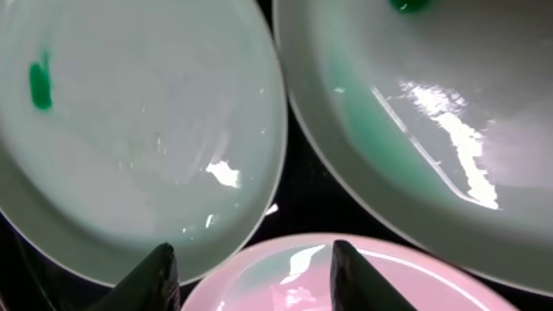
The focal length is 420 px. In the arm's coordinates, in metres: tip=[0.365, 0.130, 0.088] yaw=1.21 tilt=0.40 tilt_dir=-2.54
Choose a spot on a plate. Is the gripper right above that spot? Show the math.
Plate: pixel (119, 100)
Where the gripper would land: (317, 164)
Offset right in the image ≈ -0.098 m
Offset up in the image ≈ 0.023 m
Image right, in the arm's axes = (cos(yaw), sin(yaw)) = (cos(1.21), sin(1.21)) = (0.353, 0.936)
Image up, in the arm's axes = (-sin(yaw), cos(yaw)) = (-0.936, 0.353)
Move = offset right · image right + offset up · image up = -0.098 · (0.353, 0.936) + 0.023 · (-0.936, 0.353) = (-0.056, -0.084) m
New position = tip + move = (0.365, 0.130) + (-0.056, -0.084) = (0.309, 0.046) m
Distance to move = √((-0.056)² + (-0.084)²) = 0.101 m
Lined up (within 0.02 m)? 0.101 ≥ 0.02, so no
